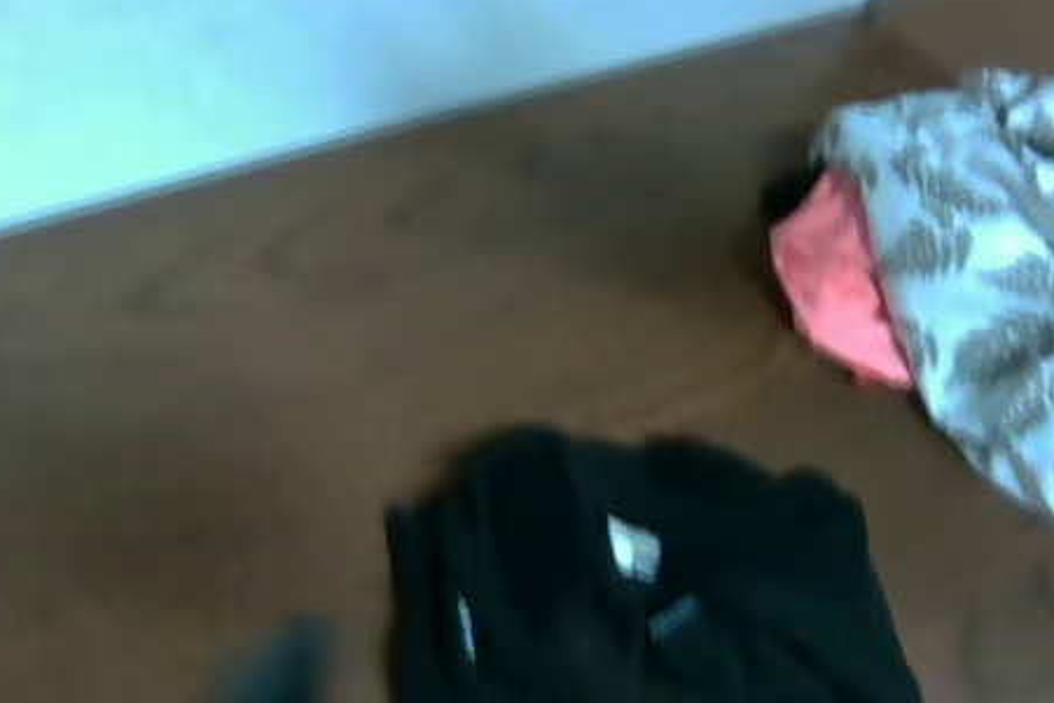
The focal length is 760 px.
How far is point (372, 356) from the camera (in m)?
0.506
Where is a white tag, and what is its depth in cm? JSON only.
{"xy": [636, 543], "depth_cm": 39.6}
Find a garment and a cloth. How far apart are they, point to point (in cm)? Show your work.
Garment: pixel (823, 255), depth ≈ 55.8 cm
Cloth: pixel (1015, 188), depth ≈ 54.3 cm
Gap across the image ≈ 14.0 cm
Depth gap = 55.8 - 54.3 = 1.5 cm
Distance = √(gap across the image² + depth gap²) = √(14.0² + 1.5²) = 14.1 cm
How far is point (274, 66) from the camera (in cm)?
54.7
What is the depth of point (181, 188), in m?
0.574
